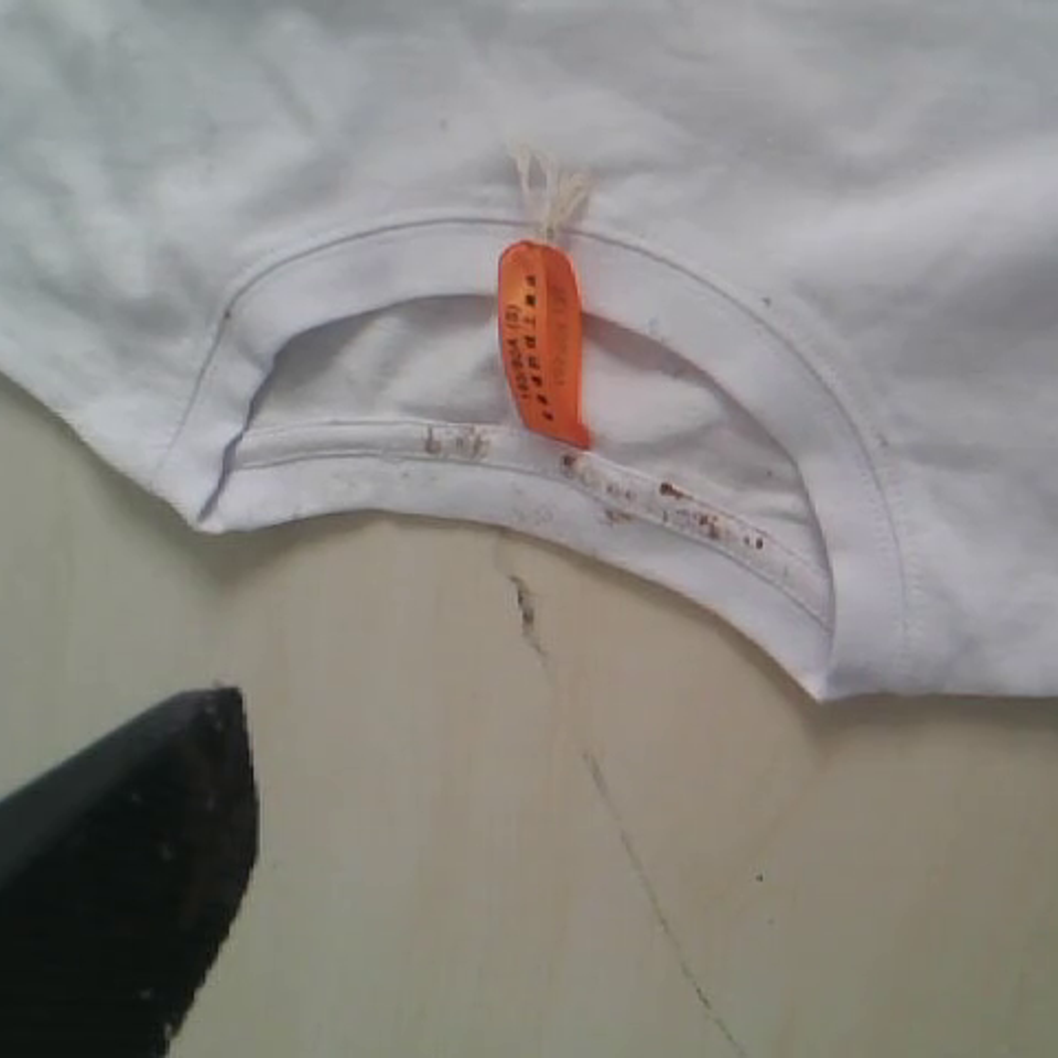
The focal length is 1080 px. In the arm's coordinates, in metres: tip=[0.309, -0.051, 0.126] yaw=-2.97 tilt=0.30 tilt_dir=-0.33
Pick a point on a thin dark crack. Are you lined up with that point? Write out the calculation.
Thin dark crack: pixel (594, 765)
Where the gripper would land: (837, 493)
Error right in the image ≈ -0.061 m
Error up in the image ≈ -0.079 m
Image right, in the arm's axes = (cos(yaw), sin(yaw)) = (cos(-2.97), sin(-2.97)) = (-0.985, -0.171)
Image up, in the arm's axes = (-sin(yaw), cos(yaw)) = (0.171, -0.985)
Move = error right × image right + error up × image up = -0.061 × (-0.985, -0.171) + (-0.079) × (0.171, -0.985) = (0.047, 0.088) m
Target = tip + move = (0.309, -0.051) + (0.047, 0.088) = (0.356, 0.037) m
Distance to move = √(0.047² + 0.088²) = 0.100 m
Lined up (within 0.02 m)? 0.100 ≥ 0.02, so no
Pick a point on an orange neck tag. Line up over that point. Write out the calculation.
Orange neck tag: pixel (538, 292)
Where the gripper would land: (837, 493)
Error right in the image ≈ -0.069 m
Error up in the image ≈ 0.045 m
Image right, in the arm's axes = (cos(yaw), sin(yaw)) = (cos(-2.97), sin(-2.97)) = (-0.985, -0.171)
Image up, in the arm's axes = (-sin(yaw), cos(yaw)) = (0.171, -0.985)
Move = error right × image right + error up × image up = -0.069 × (-0.985, -0.171) + 0.045 × (0.171, -0.985) = (0.076, -0.033) m
Target = tip + move = (0.309, -0.051) + (0.076, -0.033) = (0.385, -0.084) m
Distance to move = √(0.076² + (-0.033)²) = 0.083 m
Lined up to begin with (within 0.02 m)? 0.083 ≥ 0.02, so no
